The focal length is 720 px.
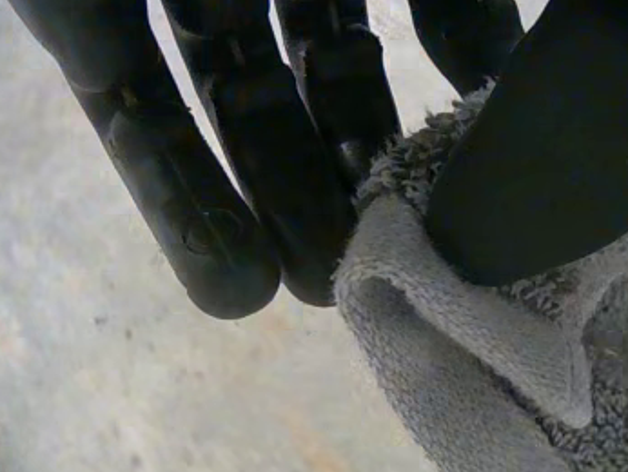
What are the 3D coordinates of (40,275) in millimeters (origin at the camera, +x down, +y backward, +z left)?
(38, -705, 251)

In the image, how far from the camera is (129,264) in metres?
0.681

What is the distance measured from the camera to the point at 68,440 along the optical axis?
0.619 meters

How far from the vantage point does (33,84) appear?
2.672ft

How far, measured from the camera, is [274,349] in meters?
0.598

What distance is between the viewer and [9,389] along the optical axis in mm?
660

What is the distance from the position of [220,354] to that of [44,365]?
166 mm

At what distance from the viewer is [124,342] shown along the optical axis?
64.6 cm

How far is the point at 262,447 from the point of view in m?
0.561

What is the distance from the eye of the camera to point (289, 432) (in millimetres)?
560

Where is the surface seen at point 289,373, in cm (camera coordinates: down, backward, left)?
(11.2, -58.4, 1.9)

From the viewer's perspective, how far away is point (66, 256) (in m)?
0.706

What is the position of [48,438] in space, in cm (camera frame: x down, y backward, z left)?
(17.3, -62.6, 22.3)
